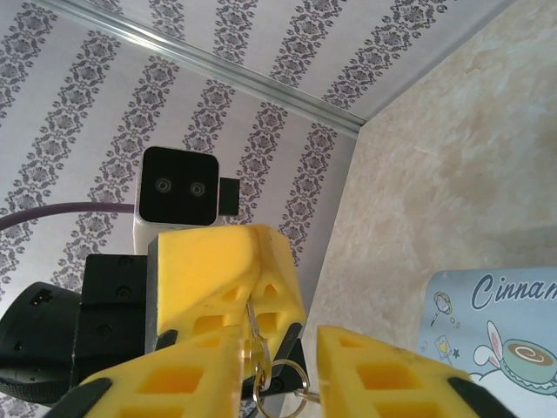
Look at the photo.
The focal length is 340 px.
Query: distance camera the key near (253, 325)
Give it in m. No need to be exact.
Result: ~0.11 meters
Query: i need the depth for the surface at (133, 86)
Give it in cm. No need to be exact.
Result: ~75 centimeters
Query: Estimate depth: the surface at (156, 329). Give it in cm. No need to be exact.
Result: ~10 centimeters
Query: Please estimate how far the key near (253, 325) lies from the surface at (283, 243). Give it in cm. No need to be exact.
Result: ~3 centimeters
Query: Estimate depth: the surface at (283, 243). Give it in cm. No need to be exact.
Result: ~12 centimeters
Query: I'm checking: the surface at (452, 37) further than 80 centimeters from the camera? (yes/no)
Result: no
